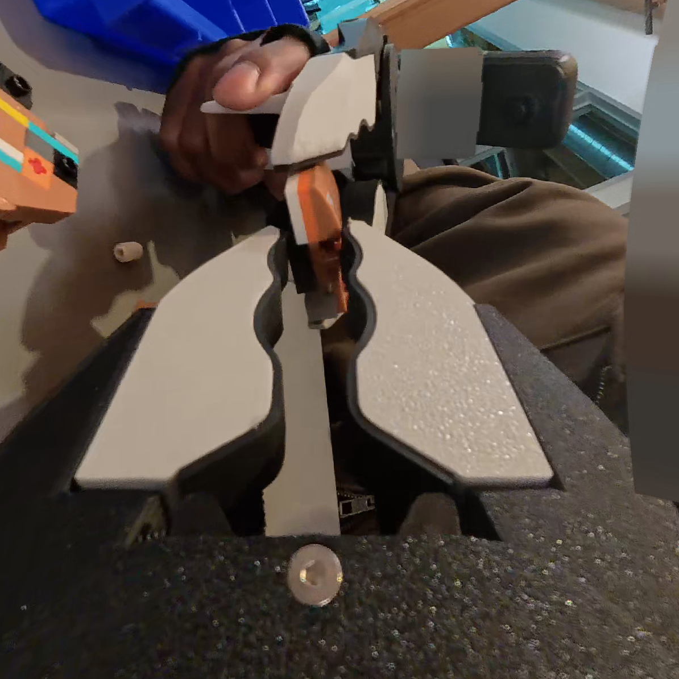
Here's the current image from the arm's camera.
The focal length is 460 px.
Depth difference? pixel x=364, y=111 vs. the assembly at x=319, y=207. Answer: 1.7 inches.
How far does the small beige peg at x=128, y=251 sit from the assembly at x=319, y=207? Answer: 3.8 inches.
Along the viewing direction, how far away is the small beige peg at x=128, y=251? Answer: 6.9 inches.
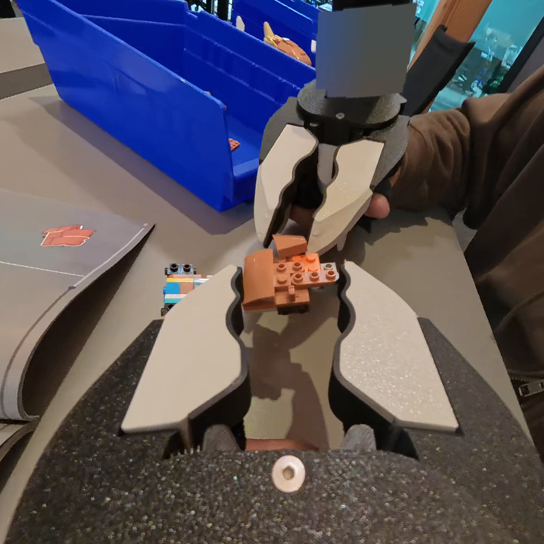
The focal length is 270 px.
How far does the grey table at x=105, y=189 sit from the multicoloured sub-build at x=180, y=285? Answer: 6.3 inches.
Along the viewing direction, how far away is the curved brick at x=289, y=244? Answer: 5.7 inches.
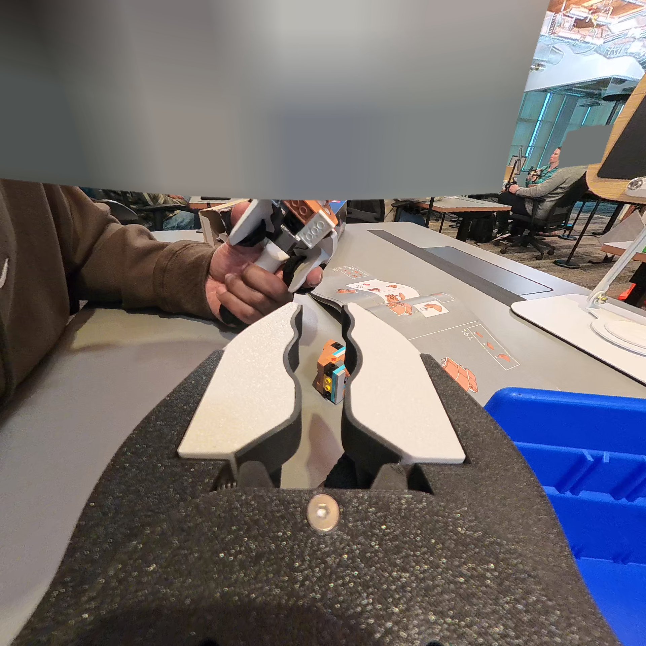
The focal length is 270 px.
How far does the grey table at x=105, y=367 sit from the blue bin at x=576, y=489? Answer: 13.6 inches.
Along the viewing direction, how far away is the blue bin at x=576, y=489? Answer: 4.7 inches.
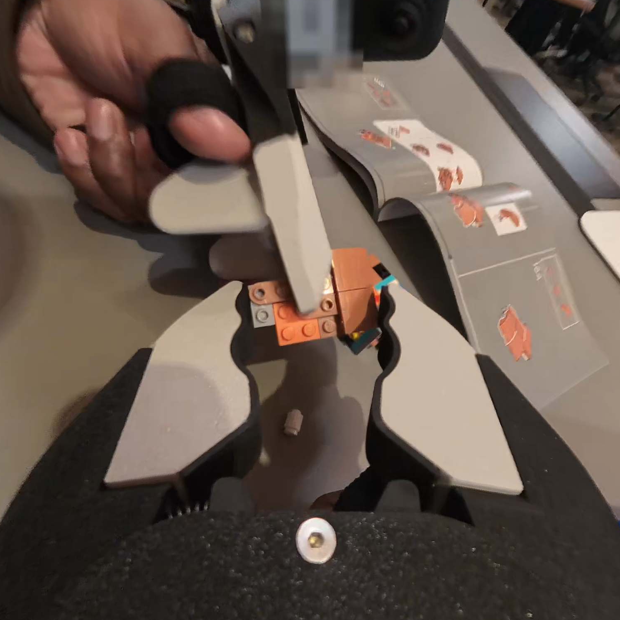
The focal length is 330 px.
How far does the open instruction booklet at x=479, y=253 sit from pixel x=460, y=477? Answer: 7.6 inches.
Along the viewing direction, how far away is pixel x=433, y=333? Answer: 3.9 inches.
